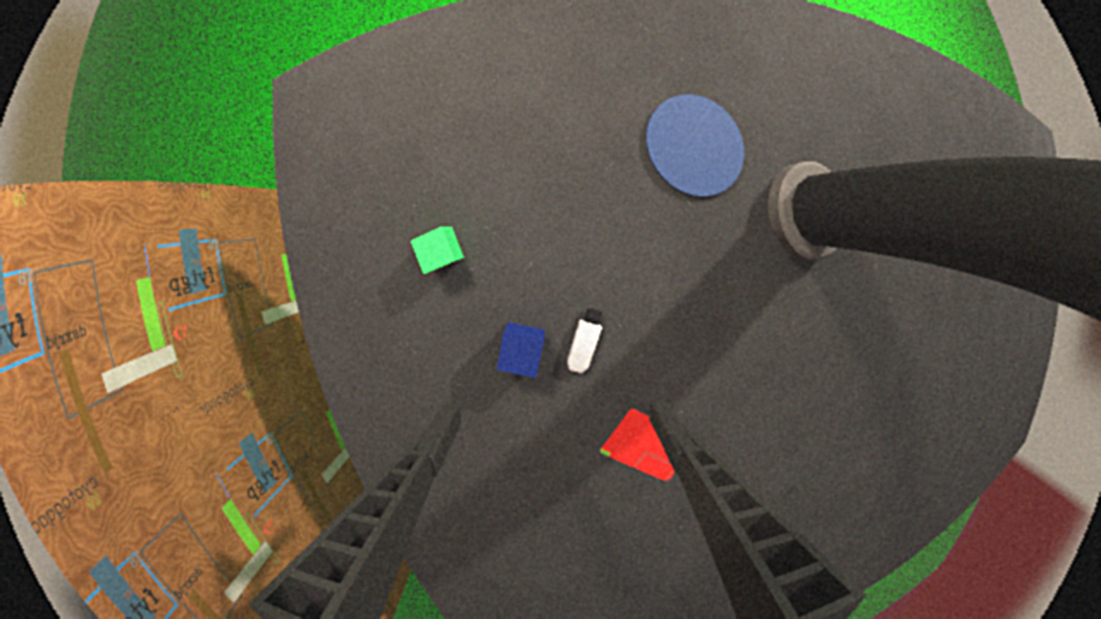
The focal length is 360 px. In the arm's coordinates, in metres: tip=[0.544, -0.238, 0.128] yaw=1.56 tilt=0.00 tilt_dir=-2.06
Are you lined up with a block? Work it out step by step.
Block: at (520, 349)
Where the gripper would land: (554, 334)
Error right in the image ≈ -0.026 m
Error up in the image ≈ -0.002 m
Image right, in the arm's axes = (cos(yaw), sin(yaw)) = (cos(1.56), sin(1.56)) = (0.011, 1.000)
Image up, in the arm's axes = (-sin(yaw), cos(yaw)) = (-1.000, 0.011)
Move = error right * image right + error up * image up = -0.026 * (0.011, 1.000) + (-0.002) * (-1.000, 0.011) = (0.002, -0.026) m
Goal = tip + move = (0.544, -0.238) + (0.002, -0.026) = (0.546, -0.264) m
Distance to move = sqrt(0.002^2 + (-0.026)^2) = 0.026 m
Lined up (within 0.02 m)? 0.026 >= 0.02, so no
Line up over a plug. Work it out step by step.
Plug: at (585, 341)
Where the gripper would land: (554, 334)
Error right in the image ≈ 0.025 m
Error up in the image ≈ -0.004 m
Image right, in the arm's axes = (cos(yaw), sin(yaw)) = (cos(1.56), sin(1.56)) = (0.011, 1.000)
Image up, in the arm's axes = (-sin(yaw), cos(yaw)) = (-1.000, 0.011)
Move = error right * image right + error up * image up = 0.025 * (0.011, 1.000) + (-0.004) * (-1.000, 0.011) = (0.004, 0.025) m
Goal = tip + move = (0.544, -0.238) + (0.004, 0.025) = (0.548, -0.213) m
Distance to move = sqrt(0.004^2 + 0.025^2) = 0.025 m
Lined up already (within 0.02 m)? 0.025 >= 0.02, so no
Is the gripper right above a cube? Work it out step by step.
Cube: at (437, 248)
Where the gripper would land: (554, 334)
Error right in the image ≈ -0.086 m
Error up in the image ≈ 0.075 m
Image right, in the arm's axes = (cos(yaw), sin(yaw)) = (cos(1.56), sin(1.56)) = (0.011, 1.000)
Image up, in the arm's axes = (-sin(yaw), cos(yaw)) = (-1.000, 0.011)
Move = error right * image right + error up * image up = -0.086 * (0.011, 1.000) + 0.075 * (-1.000, 0.011) = (-0.076, -0.085) m
Goal = tip + move = (0.544, -0.238) + (-0.076, -0.085) = (0.468, -0.323) m
Distance to move = sqrt((-0.076)^2 + (-0.085)^2) = 0.114 m
Lined up (within 0.02 m)? 0.114 >= 0.02, so no
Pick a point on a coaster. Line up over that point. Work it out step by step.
Coaster: at (694, 145)
Where the gripper would land: (554, 334)
Error right in the image ≈ 0.117 m
Error up in the image ≈ 0.158 m
Image right, in the arm's axes = (cos(yaw), sin(yaw)) = (cos(1.56), sin(1.56)) = (0.011, 1.000)
Image up, in the arm's axes = (-sin(yaw), cos(yaw)) = (-1.000, 0.011)
Move = error right * image right + error up * image up = 0.117 * (0.011, 1.000) + 0.158 * (-1.000, 0.011) = (-0.157, 0.119) m
Goal = tip + move = (0.544, -0.238) + (-0.157, 0.119) = (0.387, -0.119) m
Distance to move = sqrt((-0.157)^2 + 0.119^2) = 0.197 m
Lined up already (within 0.02 m)? 0.197 >= 0.02, so no
